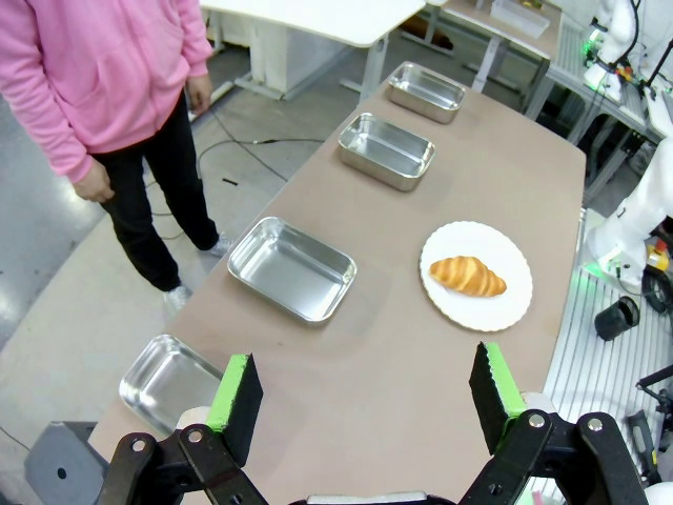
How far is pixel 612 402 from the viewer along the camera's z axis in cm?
70.7

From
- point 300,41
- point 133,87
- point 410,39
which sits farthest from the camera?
point 410,39

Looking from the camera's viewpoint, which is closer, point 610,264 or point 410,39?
point 610,264

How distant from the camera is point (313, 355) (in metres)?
0.575

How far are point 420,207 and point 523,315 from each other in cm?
28.7

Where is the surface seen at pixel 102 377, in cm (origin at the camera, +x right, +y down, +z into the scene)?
(-97.8, 49.7, 133.4)

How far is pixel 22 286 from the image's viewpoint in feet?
4.779

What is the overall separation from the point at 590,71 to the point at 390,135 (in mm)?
1245

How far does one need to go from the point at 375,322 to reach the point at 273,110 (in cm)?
184.4

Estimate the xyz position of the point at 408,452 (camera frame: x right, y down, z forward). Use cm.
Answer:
(10.7, 28.8, 50.9)

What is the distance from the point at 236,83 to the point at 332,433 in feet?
7.318

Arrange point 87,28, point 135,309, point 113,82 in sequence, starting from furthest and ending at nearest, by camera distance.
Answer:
point 135,309
point 113,82
point 87,28

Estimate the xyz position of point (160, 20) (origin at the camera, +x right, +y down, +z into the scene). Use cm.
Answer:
(-37.2, -50.1, 63.4)

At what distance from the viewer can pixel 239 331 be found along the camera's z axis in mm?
581

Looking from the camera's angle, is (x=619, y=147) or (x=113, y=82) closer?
(x=113, y=82)

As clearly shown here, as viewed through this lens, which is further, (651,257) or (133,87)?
(651,257)

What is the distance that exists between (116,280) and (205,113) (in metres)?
1.119

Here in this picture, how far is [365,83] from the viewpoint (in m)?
1.430

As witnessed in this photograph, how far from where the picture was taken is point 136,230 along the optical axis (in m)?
1.082

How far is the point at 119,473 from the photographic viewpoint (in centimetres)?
7.4

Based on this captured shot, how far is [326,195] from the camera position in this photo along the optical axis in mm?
732

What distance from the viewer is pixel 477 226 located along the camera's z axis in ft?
2.335

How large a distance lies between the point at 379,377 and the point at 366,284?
0.523ft
